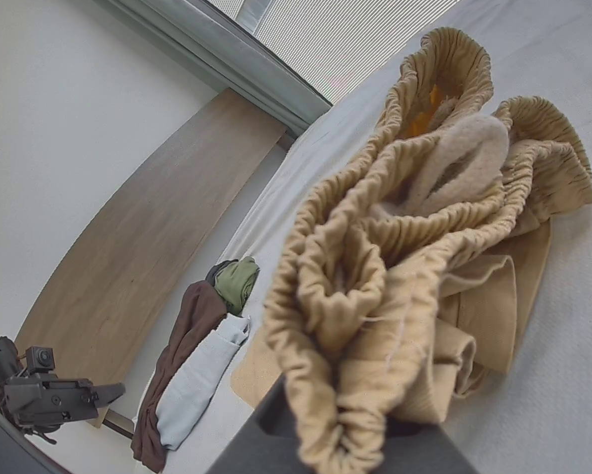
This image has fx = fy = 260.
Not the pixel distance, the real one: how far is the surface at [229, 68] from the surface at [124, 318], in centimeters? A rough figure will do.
113 cm.
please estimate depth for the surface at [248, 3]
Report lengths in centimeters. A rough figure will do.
90 cm.
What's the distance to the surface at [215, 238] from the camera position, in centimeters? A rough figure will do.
103 cm.
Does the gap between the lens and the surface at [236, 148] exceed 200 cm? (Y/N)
N.
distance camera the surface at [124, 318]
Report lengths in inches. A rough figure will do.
32 in.
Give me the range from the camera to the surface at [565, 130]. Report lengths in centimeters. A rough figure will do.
7 cm.
